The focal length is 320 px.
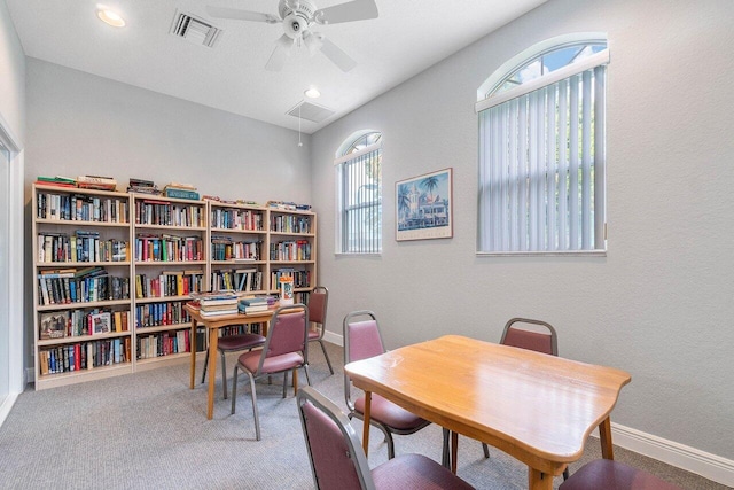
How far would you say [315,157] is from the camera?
5039 millimetres

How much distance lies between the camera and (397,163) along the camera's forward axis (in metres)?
3.68

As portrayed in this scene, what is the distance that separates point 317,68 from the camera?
3289mm

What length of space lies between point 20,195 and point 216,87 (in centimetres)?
208

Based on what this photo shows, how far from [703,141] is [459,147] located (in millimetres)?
1620

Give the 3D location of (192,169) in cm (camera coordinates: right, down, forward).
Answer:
(-219, -95, 405)

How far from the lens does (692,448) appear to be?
1.83 meters

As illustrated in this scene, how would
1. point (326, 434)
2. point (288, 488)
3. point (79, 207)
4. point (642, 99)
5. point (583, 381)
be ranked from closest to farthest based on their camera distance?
point (326, 434) → point (583, 381) → point (288, 488) → point (642, 99) → point (79, 207)

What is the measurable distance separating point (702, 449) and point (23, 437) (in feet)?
13.6

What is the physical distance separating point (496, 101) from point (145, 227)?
12.3 ft

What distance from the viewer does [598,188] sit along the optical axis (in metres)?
2.24

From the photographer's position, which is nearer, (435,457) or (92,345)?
(435,457)

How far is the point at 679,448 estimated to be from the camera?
1.86 metres

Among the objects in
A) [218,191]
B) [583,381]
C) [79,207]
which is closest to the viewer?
[583,381]

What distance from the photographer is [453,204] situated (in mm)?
3068

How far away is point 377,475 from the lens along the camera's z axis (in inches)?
45.6

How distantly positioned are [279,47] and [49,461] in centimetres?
292

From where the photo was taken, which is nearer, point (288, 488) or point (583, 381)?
point (583, 381)

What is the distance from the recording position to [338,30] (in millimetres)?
2713

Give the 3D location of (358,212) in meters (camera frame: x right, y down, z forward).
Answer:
(-0.12, -0.43, 4.36)

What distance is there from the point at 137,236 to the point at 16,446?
202 centimetres

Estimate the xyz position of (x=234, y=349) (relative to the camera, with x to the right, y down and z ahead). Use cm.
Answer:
(-111, 88, 272)

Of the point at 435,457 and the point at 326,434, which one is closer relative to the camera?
the point at 326,434
